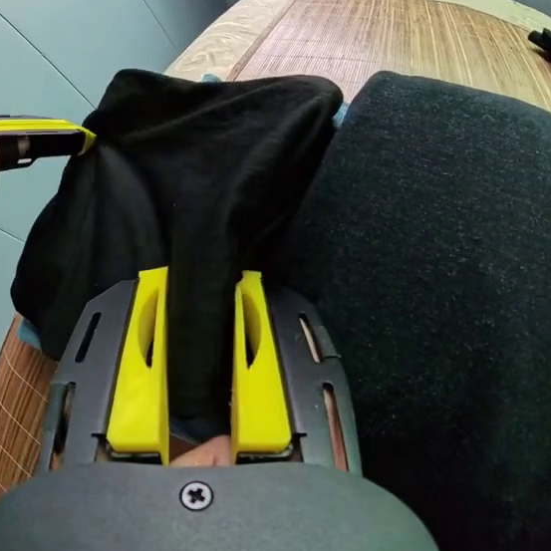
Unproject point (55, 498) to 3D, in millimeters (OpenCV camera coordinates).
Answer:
(-39, 44, 31)

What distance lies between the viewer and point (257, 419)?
6.5 cm

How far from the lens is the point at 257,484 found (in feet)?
0.149

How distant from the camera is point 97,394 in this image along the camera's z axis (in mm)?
58

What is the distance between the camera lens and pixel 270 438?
0.062 m

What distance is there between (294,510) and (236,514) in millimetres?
11

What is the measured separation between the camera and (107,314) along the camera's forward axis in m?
0.080

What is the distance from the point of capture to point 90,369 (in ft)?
0.208

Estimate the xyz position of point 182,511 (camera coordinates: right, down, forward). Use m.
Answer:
(-0.014, 0.043, 0.038)

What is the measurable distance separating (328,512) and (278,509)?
1.0 centimetres

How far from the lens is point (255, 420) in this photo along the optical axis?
65 millimetres

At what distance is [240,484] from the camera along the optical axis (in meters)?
0.045

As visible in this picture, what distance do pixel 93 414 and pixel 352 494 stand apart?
6.3cm

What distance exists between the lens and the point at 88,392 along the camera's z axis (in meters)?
0.058

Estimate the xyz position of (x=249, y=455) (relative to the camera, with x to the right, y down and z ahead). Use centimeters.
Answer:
(-0.4, 4.3, 5.9)

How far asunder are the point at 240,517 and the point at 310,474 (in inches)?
0.64

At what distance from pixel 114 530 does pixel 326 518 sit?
0.040 m
